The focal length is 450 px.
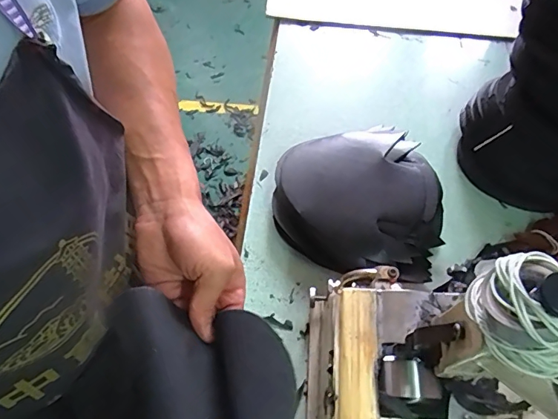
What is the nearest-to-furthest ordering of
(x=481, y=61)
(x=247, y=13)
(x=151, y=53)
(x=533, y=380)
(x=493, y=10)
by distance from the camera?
(x=533, y=380), (x=151, y=53), (x=481, y=61), (x=493, y=10), (x=247, y=13)

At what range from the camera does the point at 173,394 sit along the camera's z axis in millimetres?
297

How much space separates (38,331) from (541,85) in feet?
1.780

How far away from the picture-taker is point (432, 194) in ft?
1.956

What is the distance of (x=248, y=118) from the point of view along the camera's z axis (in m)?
1.645

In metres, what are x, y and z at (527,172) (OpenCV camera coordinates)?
(0.345, -0.052, 0.604)

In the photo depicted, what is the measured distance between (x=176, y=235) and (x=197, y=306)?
0.056 m

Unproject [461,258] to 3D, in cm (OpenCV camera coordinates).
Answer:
(25.6, 6.9, 61.5)

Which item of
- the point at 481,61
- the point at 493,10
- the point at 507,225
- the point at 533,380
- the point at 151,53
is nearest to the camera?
the point at 533,380

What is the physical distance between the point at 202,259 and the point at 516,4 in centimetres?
79.5

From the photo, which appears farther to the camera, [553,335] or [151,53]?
[151,53]

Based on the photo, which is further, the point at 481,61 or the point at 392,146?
the point at 481,61

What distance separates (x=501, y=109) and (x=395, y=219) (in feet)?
0.685

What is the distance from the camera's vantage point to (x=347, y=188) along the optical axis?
1.971ft

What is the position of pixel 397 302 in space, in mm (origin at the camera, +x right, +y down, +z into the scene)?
(120, 94, 445)

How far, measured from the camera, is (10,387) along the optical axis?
0.298 m

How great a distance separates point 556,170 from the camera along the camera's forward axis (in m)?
0.580

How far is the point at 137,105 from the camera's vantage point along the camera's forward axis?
1.278 feet

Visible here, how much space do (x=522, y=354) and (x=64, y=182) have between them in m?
0.284

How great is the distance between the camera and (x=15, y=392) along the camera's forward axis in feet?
1.007

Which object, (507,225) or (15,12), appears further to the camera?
(507,225)

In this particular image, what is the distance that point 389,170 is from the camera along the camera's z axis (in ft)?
2.013

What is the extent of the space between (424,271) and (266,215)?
23.2 cm
